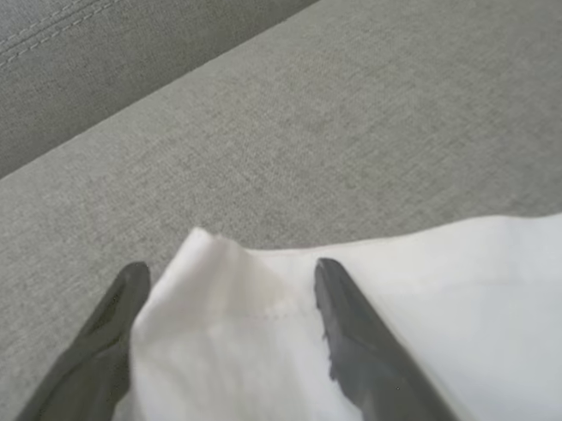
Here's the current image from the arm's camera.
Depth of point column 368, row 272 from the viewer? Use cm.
10.4 centimeters.
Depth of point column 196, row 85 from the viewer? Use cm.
16.2 centimeters.
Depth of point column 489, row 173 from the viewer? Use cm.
11.9 centimeters.
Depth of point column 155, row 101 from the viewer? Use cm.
16.4 centimeters.
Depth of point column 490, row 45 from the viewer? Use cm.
14.8 centimeters.
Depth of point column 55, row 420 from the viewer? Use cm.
5.8 centimeters.
